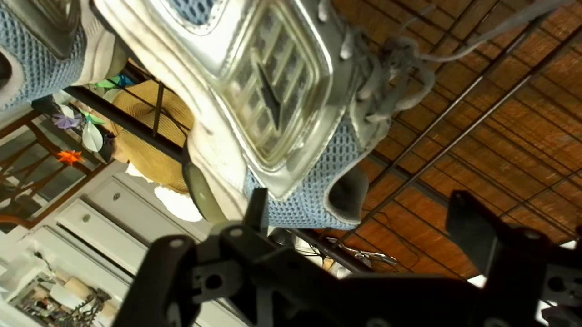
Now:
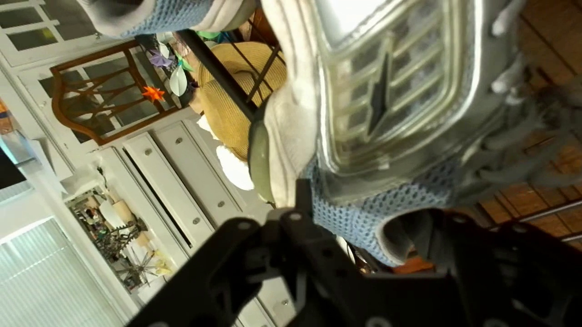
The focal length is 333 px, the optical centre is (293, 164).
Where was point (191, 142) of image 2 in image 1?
[130, 194]
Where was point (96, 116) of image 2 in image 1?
[16, 199]
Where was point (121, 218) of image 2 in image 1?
[77, 296]
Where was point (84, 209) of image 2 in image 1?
[34, 303]
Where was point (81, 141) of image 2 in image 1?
[6, 232]
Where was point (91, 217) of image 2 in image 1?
[44, 308]
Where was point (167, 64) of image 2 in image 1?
[76, 124]
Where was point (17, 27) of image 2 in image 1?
out of view
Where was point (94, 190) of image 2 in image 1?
[39, 277]
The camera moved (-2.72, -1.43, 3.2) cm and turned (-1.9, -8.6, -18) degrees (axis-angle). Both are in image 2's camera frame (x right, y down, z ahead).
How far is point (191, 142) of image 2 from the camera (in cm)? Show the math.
Match in image 1: (130, 194)
Lens distortion: small
Corrected for the turn = (130, 194) rotated by (1.9, 8.6, 18) degrees = (188, 140)
Parallax in x = 188 - 191 = -3 px, too small to triangulate
Depth by eye: about 194.5 cm
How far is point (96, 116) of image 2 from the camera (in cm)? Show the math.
Match in image 1: (16, 199)
Lens distortion: small
Corrected for the turn = (16, 199) rotated by (1.9, 8.6, 18) degrees = (95, 114)
Parallax in y = 114 - 116 = -2 px, too small to triangulate
Depth by eye: about 172.9 cm
